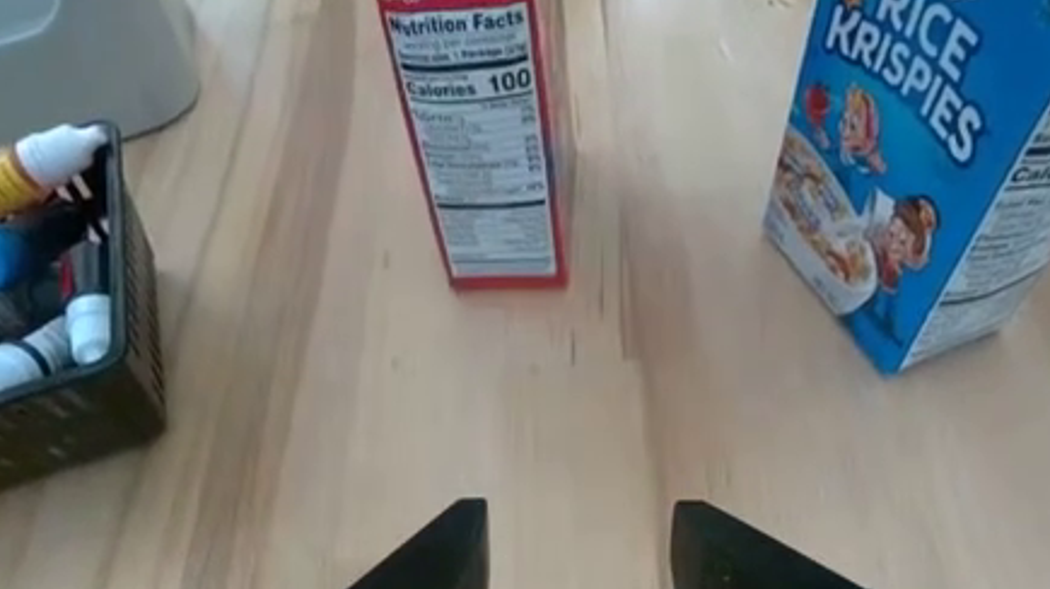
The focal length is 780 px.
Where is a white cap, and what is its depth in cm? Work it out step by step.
Location: (54, 153)
Opposite edges: (22, 167), (107, 139)
Size in the image = √((107 − 22)² + (167 − 139)²) = 89 px
Real size ≈ 2.8 cm
Distance from the camera = focal length × real size ÷ size in the image = 780 × 2.8 ÷ 89 = 24.5 cm
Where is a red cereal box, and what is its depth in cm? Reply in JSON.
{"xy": [471, 22], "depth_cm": 18.7}
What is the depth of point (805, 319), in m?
0.254
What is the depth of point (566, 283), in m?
0.270
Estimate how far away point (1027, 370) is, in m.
0.235
